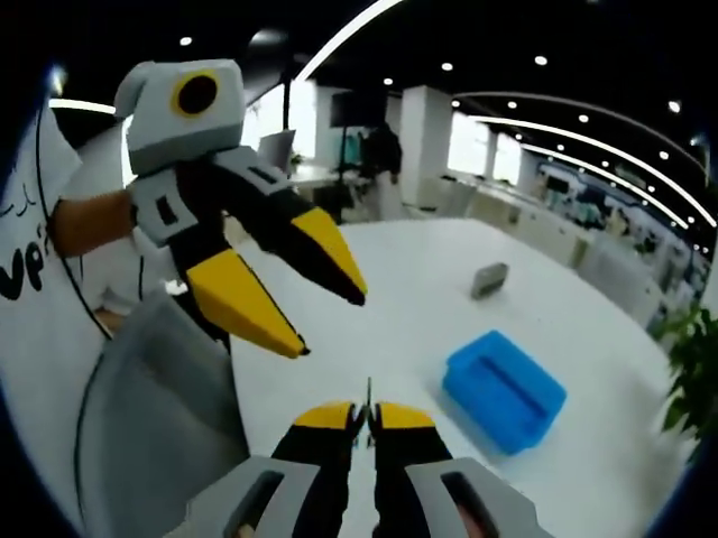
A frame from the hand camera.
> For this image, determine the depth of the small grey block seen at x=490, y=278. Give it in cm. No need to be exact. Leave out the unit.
48
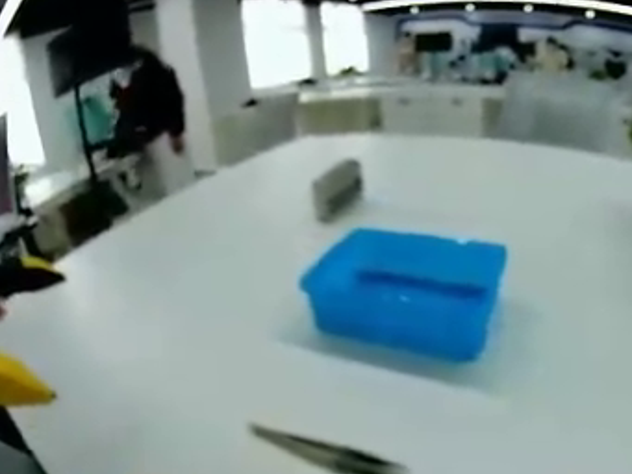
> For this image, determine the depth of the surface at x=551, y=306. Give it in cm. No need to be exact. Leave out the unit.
33
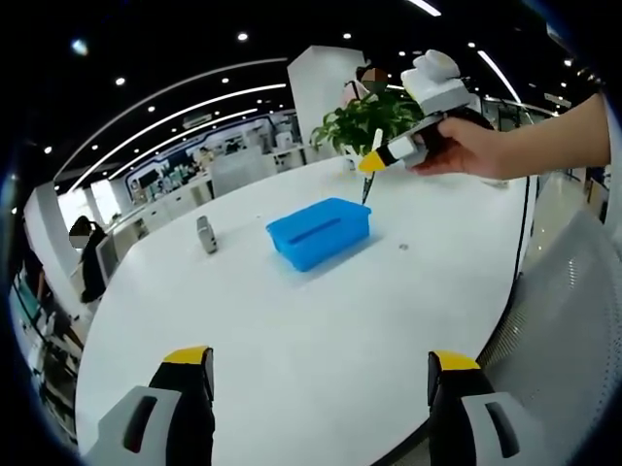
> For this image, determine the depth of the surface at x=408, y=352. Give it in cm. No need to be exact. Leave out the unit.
19
